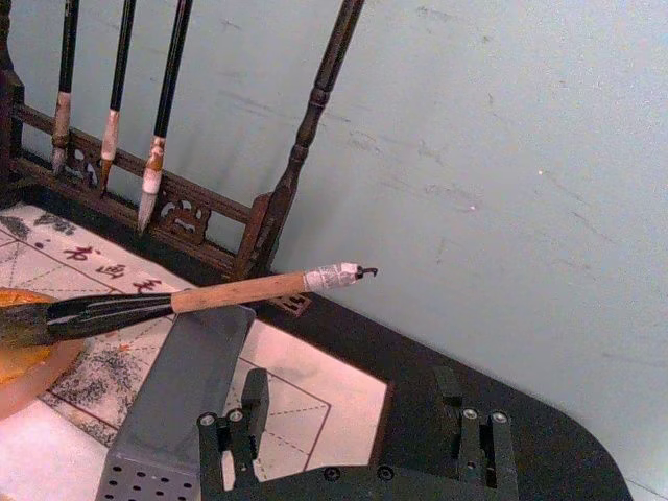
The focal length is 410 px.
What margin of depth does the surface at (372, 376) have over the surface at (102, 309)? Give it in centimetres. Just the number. 13.0
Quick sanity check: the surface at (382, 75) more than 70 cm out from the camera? no
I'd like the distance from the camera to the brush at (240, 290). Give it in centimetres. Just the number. 24.8
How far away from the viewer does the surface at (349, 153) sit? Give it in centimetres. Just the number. 39.8
